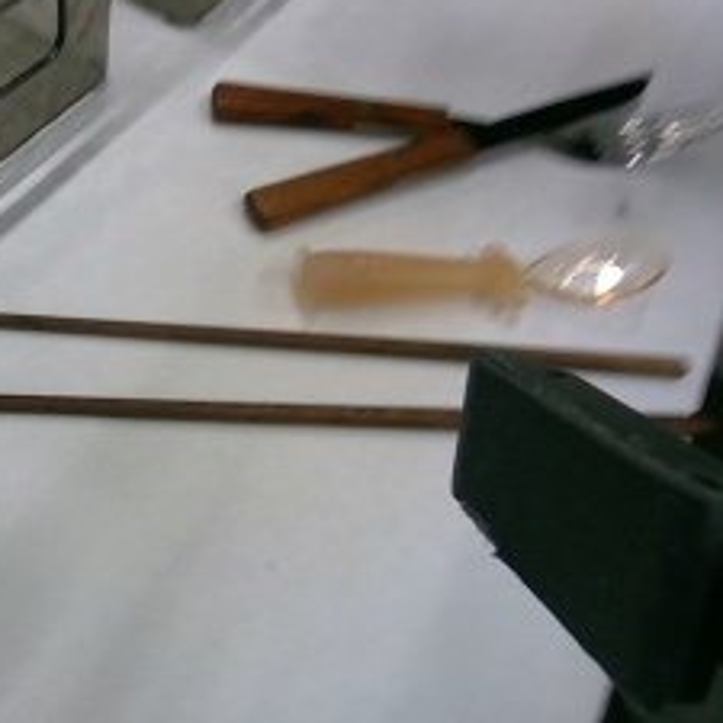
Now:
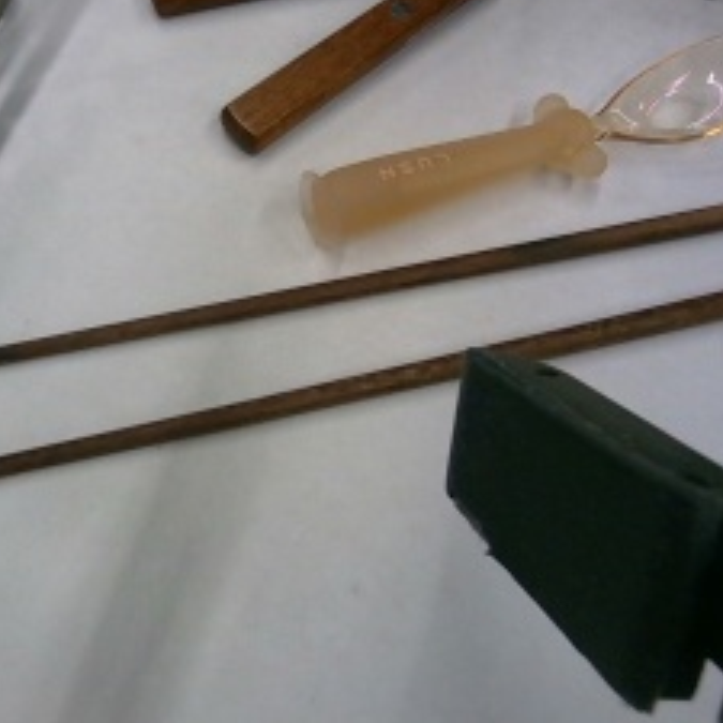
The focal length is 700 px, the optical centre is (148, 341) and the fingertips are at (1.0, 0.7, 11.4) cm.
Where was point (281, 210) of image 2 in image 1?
[275, 275]
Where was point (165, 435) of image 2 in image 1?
[145, 412]
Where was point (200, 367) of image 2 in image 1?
[186, 369]
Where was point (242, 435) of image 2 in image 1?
[207, 428]
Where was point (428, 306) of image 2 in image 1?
[373, 370]
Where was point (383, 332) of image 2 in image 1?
[336, 380]
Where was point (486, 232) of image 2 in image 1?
[429, 331]
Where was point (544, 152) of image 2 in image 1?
[482, 280]
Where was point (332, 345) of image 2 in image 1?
[294, 379]
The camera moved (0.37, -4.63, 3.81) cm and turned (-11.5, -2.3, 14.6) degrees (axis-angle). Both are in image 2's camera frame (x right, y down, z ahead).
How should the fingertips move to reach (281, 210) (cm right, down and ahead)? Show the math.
Same point in image 1: (275, 275)
Lens distortion: small
Corrected for the turn = (275, 275) rotated by (11.5, 2.3, -14.6) degrees = (270, 93)
Disparity in y = 93 - 210 = -117 px
Pixels from centre = 93 - 341 = -248 px
Depth = (focal length × move down - pixels from centre × move ahead) / disparity = (700 × (-4.63) - (-248) × 3.81) / (-117) = (-3241 - (-944.88)) / (-117) = -2296.12 / (-117) = 19.6 cm
Right of the camera = (x - centre x) × depth / focal length = (281 - 148) × 19.6 / 700 = 3.7 cm
Down from the camera = (y - centre y) × depth / focal length = (210 - 341) × 19.6 / 700 = -3.7 cm
Offset = (right, down, depth) - fingertips = (3.7, -3.7, 19.6) - (1.0, 0.7, 11.4) = (2.7, -4.4, 8.2) cm
Between the fingers? no
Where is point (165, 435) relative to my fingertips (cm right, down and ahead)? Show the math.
Same point in image 1: (145, 412)
Lens distortion: small
Corrected for the turn = (145, 412) rotated by (11.5, 2.3, -14.6) degrees = (173, 267)
Disparity in y = 267 - 435 = -168 px
Pixels from centre = 267 - 341 = -74 px
Depth = (focal length × move down - pixels from centre × move ahead) / disparity = (700 × (-4.63) - (-74) × 3.81) / (-168) = (-3241 - (-281.94)) / (-168) = -2959.06 / (-168) = 17.6 cm
Right of the camera = (x - centre x) × depth / focal length = (165 - 148) × 17.6 / 700 = 0.4 cm
Down from the camera = (y - centre y) × depth / focal length = (435 - 341) × 17.6 / 700 = 2.4 cm
Offset = (right, down, depth) - fingertips = (0.4, 2.4, 17.6) - (1.0, 0.7, 11.4) = (-0.6, 1.7, 6.2) cm
Between the fingers? no
